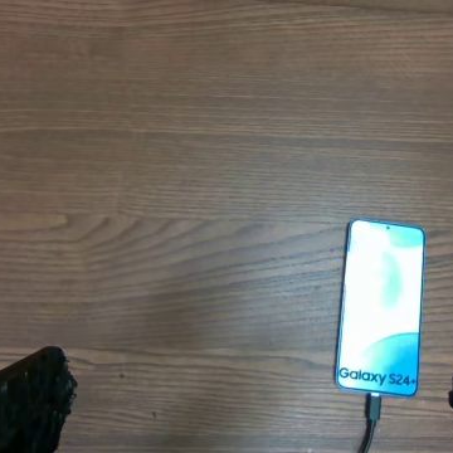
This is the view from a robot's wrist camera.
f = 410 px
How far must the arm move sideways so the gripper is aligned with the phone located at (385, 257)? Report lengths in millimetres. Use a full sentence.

For the fingers to line up with the phone located at (385, 257), the hand should shift 111 mm to the right.

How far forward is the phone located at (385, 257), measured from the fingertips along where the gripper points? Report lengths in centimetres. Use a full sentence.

Ignoring sideways offset, the phone located at (385, 257) is ahead of the fingertips along the gripper's pointing direction by 27.0 cm.

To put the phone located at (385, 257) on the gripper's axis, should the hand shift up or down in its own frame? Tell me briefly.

It's down in the gripper's frame.

